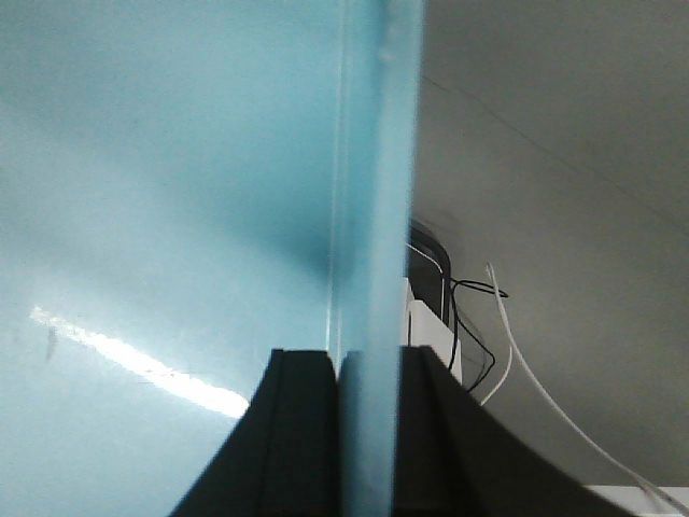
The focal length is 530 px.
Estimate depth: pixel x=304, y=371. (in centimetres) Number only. 10.2
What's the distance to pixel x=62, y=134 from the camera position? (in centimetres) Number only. 16.0
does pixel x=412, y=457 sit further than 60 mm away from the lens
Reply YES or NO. YES
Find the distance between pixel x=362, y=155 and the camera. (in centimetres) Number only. 14.8
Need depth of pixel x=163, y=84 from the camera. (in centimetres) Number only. 15.9
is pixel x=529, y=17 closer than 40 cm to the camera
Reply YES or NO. NO
